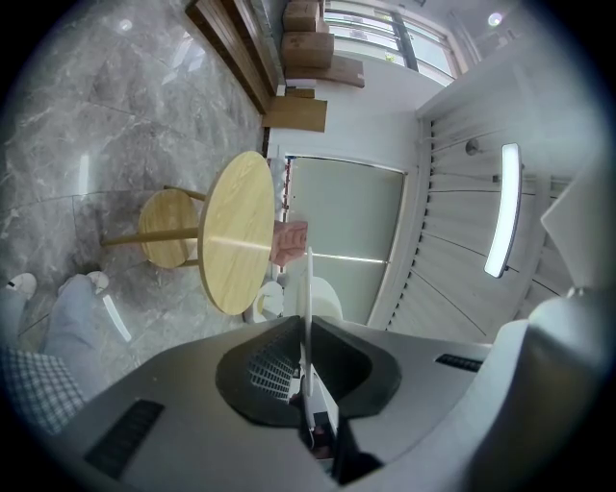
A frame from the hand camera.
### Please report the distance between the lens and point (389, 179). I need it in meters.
2.28 m.

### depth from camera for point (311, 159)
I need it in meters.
2.24 m.

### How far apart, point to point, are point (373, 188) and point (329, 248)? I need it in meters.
1.34 m.

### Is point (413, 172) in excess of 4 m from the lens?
No.

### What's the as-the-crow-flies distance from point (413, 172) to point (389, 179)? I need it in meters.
0.46 m.

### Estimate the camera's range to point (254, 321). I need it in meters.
2.03 m.

